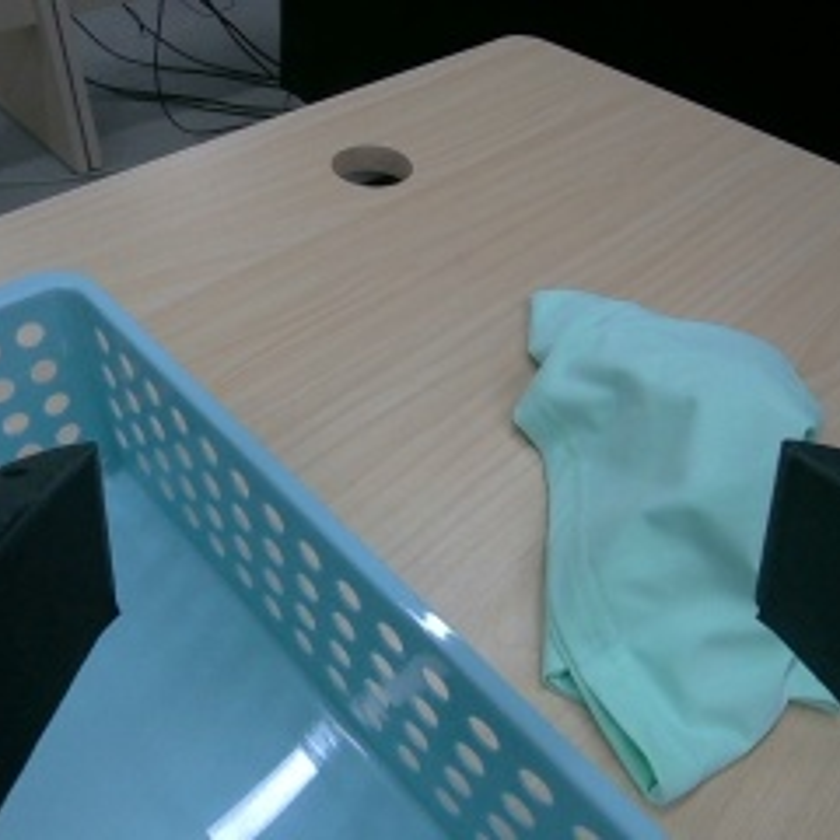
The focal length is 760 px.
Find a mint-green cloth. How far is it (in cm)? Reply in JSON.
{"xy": [663, 474], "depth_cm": 24.9}
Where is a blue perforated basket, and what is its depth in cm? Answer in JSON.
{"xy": [211, 474], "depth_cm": 22.5}
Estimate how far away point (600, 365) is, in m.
0.295
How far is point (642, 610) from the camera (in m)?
0.244
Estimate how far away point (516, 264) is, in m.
0.403
